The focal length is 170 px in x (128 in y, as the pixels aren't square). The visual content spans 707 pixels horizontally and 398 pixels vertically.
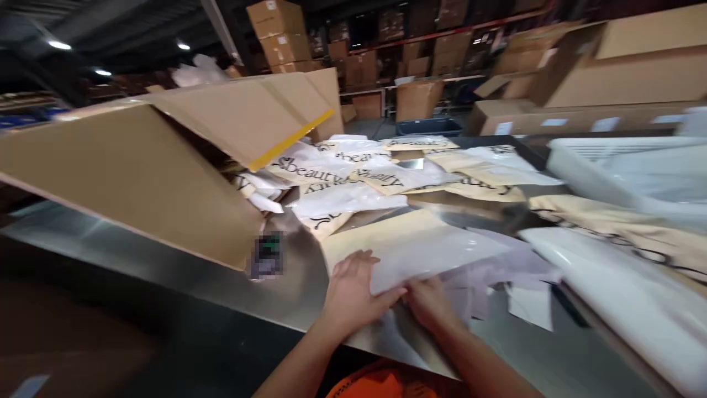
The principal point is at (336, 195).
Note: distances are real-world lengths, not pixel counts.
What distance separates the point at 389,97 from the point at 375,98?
0.954 feet

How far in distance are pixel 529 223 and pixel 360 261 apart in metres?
0.54

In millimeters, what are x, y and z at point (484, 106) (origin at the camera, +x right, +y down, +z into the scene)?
(1319, -1051, 1553)

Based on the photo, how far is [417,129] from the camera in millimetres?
1466

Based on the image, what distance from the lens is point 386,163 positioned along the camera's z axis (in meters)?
0.81

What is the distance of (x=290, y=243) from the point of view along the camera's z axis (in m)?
0.67

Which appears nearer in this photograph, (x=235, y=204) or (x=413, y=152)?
(x=235, y=204)

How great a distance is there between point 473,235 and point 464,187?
0.21m

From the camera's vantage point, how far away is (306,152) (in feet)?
2.60

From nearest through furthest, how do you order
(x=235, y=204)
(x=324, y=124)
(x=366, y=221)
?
(x=235, y=204) → (x=366, y=221) → (x=324, y=124)

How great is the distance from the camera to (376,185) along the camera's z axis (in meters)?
0.60

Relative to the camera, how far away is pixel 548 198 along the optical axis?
0.38 meters

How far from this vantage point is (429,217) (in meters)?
0.54

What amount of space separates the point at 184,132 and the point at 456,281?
674 mm

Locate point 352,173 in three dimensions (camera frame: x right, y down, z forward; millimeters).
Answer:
(72, -133, 792)

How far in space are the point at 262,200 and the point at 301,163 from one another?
11.85 inches

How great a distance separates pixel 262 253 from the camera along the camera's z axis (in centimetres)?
50.5

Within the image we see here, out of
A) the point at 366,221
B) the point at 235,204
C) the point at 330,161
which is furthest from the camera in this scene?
the point at 330,161

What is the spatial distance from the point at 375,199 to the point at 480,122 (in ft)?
5.62

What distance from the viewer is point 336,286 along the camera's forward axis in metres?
0.27

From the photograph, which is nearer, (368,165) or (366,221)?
(366,221)

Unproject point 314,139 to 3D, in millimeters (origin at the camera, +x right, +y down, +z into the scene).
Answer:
(-124, -422, 980)

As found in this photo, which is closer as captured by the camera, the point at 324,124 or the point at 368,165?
the point at 368,165
